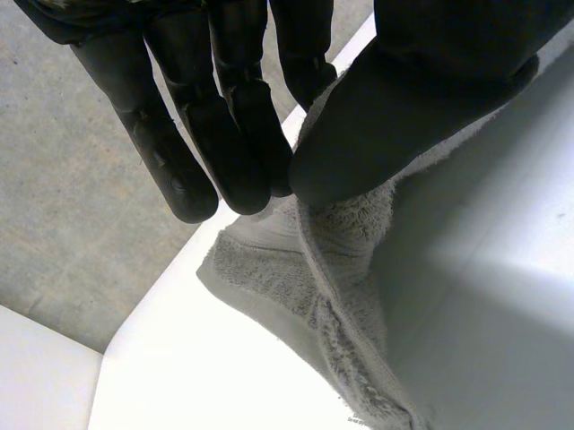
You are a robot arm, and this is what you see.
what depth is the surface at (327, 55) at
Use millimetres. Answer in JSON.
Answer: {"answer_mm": 707}
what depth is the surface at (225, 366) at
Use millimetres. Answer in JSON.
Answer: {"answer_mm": 283}
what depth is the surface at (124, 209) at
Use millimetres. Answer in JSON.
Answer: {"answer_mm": 618}
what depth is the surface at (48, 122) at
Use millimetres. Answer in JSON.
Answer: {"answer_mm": 556}
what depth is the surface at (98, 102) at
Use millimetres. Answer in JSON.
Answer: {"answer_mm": 576}
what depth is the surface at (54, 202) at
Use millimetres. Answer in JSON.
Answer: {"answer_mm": 576}
